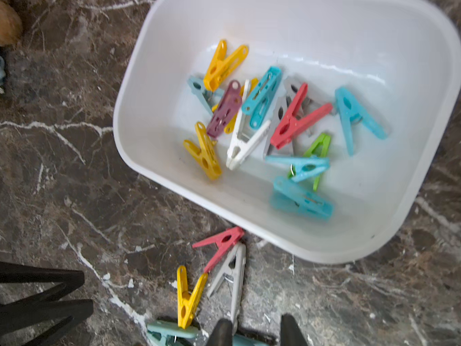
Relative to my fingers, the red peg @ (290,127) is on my right.
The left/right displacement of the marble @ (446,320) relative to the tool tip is 0.14 meters to the right.
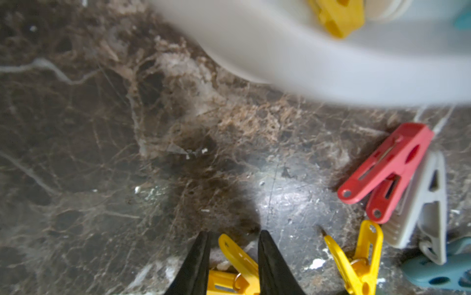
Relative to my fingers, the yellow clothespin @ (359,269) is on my right.
